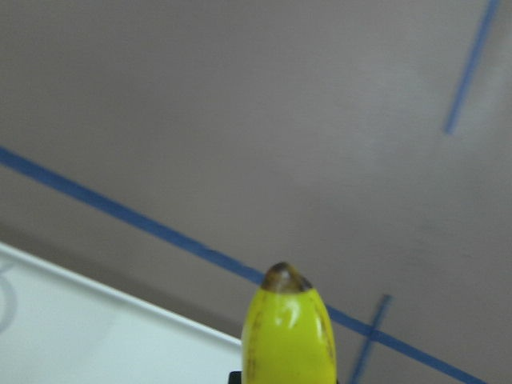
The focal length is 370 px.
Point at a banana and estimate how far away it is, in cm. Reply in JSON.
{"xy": [289, 348], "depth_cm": 12.5}
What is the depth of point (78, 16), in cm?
21.6
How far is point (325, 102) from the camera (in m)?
0.26
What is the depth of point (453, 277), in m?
0.30
